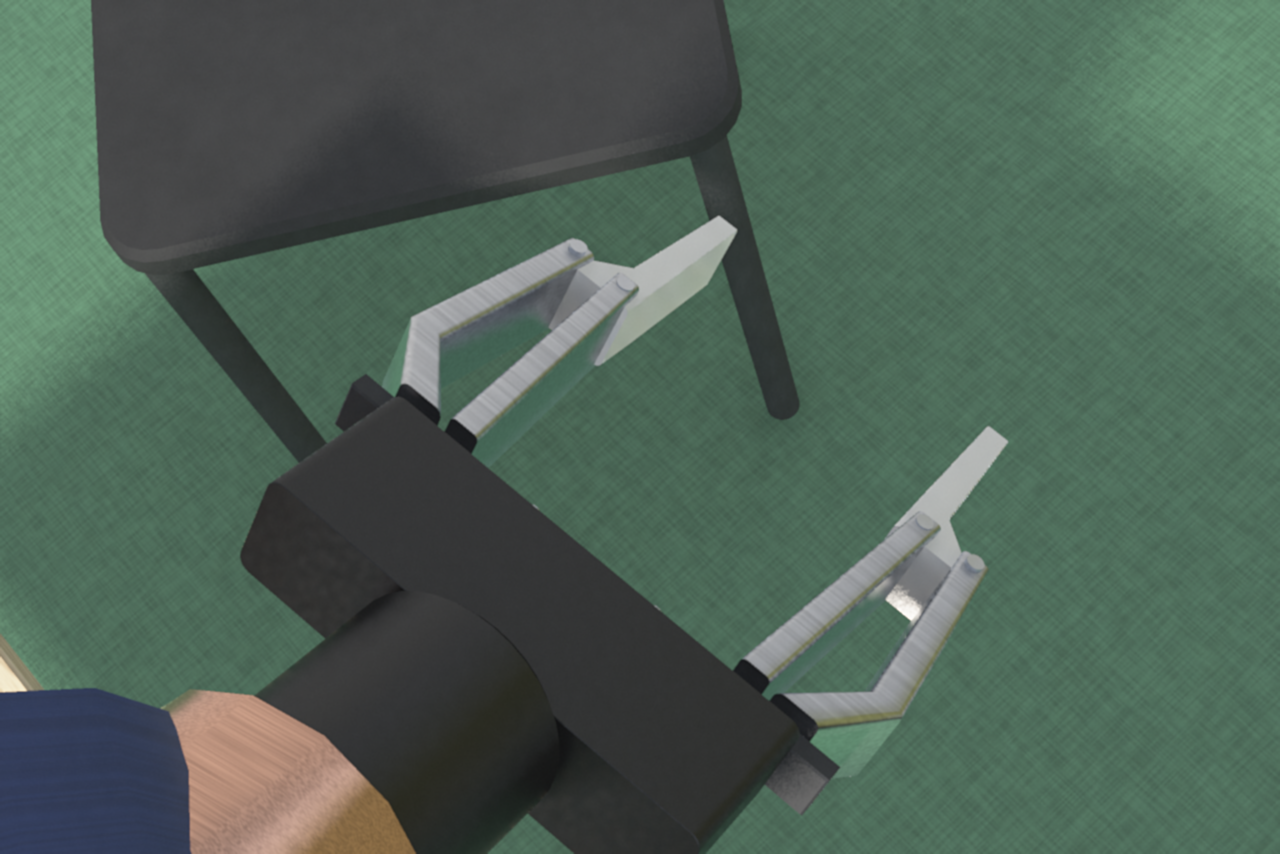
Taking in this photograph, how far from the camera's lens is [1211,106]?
73.08 inches

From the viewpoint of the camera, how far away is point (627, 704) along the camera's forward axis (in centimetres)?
43.4

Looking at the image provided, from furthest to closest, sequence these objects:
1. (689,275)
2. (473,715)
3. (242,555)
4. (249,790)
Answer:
(689,275)
(242,555)
(473,715)
(249,790)

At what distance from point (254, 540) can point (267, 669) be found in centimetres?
138.0

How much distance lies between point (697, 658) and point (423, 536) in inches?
2.45

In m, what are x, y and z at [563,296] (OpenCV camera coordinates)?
(-0.019, -0.032, 0.532)

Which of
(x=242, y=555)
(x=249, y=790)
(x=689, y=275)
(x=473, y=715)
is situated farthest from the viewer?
(x=689, y=275)

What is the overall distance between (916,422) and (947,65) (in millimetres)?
348

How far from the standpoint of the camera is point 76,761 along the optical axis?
13.35 inches

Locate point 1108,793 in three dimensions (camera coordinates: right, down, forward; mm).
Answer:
(353, 276, 1631)

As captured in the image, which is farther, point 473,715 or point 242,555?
point 242,555

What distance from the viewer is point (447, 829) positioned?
39.4cm

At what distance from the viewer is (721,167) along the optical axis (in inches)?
56.97

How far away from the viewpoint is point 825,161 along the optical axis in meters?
1.903

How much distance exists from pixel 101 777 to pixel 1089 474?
1.468 metres

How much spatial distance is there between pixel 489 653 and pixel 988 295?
145.2 centimetres

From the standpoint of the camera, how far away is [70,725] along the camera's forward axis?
0.343 m

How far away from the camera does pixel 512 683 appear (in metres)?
0.413

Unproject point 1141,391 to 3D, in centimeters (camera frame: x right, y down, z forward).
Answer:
(40.8, -2.9, 176.0)

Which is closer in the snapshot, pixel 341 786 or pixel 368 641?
pixel 341 786

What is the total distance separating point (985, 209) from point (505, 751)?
150.3 cm

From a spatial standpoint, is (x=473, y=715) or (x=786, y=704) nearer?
(x=473, y=715)

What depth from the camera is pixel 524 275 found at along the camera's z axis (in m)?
0.514
